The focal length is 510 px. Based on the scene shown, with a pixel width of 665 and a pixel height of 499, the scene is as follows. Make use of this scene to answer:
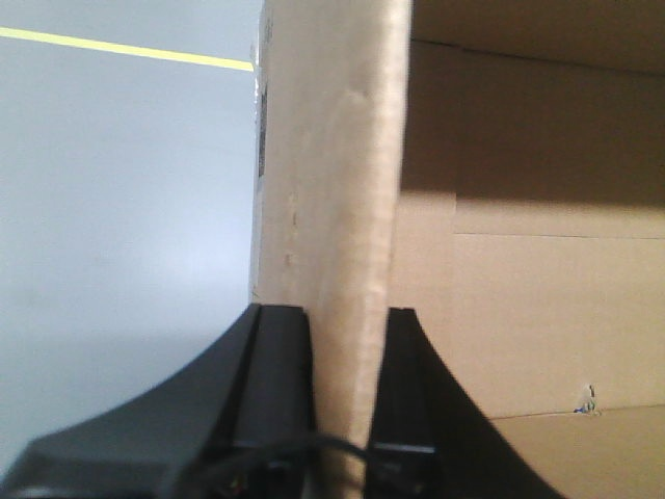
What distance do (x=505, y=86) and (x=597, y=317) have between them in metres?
0.181

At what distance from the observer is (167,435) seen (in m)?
0.064

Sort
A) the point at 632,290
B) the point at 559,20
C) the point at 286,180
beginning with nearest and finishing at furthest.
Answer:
the point at 286,180 → the point at 559,20 → the point at 632,290

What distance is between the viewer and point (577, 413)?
36.7 cm

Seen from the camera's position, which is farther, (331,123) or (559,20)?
(559,20)

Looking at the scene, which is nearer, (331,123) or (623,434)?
(331,123)

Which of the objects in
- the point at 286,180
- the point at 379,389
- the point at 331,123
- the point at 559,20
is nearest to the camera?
the point at 379,389

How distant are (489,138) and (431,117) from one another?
0.045 meters

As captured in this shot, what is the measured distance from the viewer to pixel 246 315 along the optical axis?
0.353 ft

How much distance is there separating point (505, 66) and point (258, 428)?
1.145 ft

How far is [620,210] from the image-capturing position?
15.11 inches

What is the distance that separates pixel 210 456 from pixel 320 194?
5.8cm

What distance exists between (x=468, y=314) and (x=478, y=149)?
0.113 metres

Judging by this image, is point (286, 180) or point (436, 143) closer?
point (286, 180)

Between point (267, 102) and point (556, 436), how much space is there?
28.1 cm

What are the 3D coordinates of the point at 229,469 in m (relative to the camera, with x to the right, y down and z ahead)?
(-0.011, 0.029, 0.062)

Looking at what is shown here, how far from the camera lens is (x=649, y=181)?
0.395m

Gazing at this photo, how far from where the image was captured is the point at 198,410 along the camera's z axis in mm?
70

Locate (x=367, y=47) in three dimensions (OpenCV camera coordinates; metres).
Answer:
(0.008, -0.031, 0.088)

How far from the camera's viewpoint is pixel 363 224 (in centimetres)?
8.4

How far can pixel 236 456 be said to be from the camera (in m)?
0.069

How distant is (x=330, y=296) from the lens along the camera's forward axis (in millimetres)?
93

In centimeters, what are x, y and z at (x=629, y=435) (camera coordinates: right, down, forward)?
(20.5, 13.8, 34.0)
